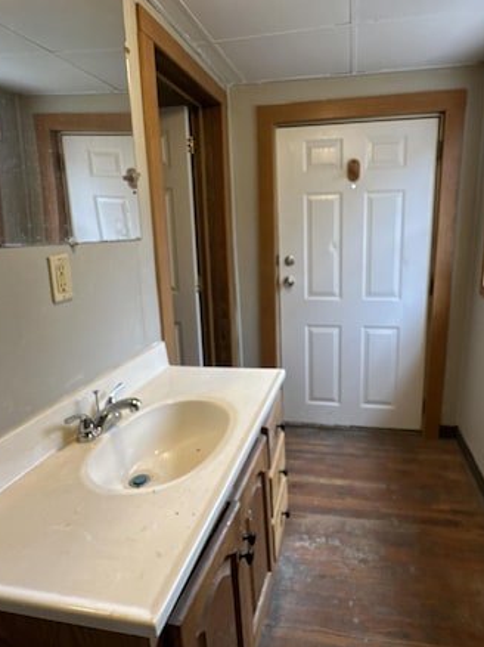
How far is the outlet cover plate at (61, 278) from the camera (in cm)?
100.3
